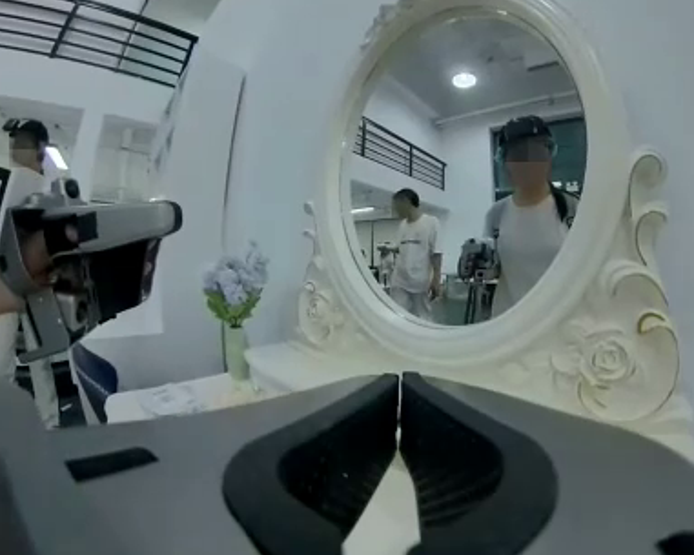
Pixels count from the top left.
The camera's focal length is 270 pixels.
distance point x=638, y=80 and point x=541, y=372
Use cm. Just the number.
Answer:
37.9
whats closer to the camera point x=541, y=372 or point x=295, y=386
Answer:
point x=541, y=372
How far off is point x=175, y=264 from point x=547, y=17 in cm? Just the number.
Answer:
126.4
